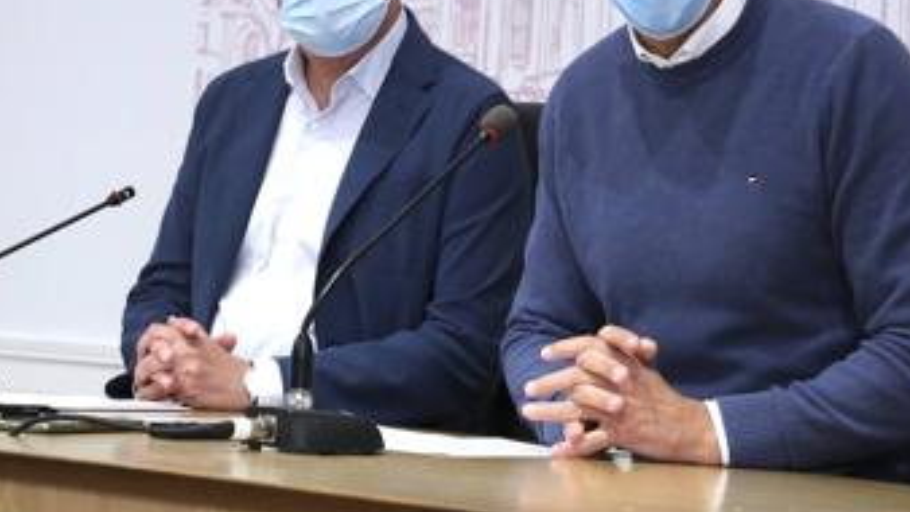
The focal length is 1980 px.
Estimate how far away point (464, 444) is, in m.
1.987
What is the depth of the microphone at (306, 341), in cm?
181.2
